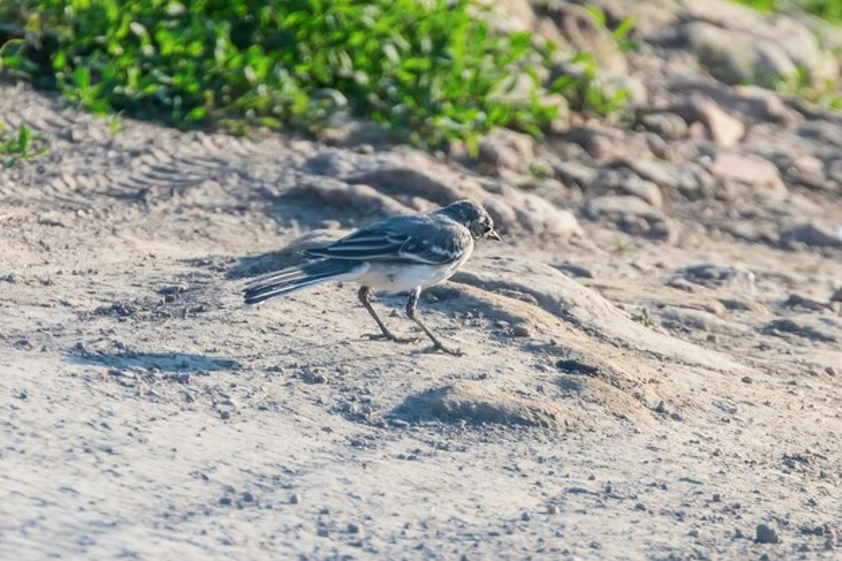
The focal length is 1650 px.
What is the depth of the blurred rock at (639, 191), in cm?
1060.2
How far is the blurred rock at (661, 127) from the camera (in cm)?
1172.7
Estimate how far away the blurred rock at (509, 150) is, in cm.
1041.4
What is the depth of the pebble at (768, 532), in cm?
542.6
